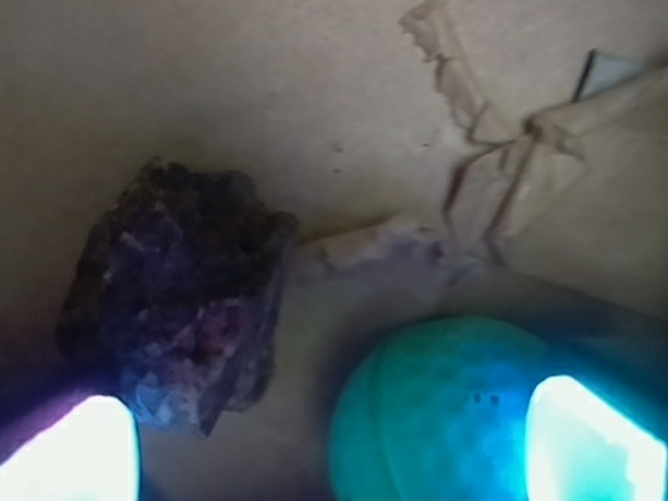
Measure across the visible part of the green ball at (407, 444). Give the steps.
True size ~ 3.1 cm
Edge pixels: (330, 443), (524, 446)
Size in the image = sqrt((524 - 330)**2 + (446 - 443)**2) = 194 px
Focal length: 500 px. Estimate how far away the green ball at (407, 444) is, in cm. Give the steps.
Distance from the camera = focal length * true size / size in the image = 500 * 3.1 / 194 = 8.0 cm
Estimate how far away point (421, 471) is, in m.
0.075
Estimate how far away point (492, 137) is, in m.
0.081
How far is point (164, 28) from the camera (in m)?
0.076
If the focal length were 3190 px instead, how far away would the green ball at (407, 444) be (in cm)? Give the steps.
Distance from the camera = focal length * true size / size in the image = 3190 * 3.1 / 194 = 51.0 cm
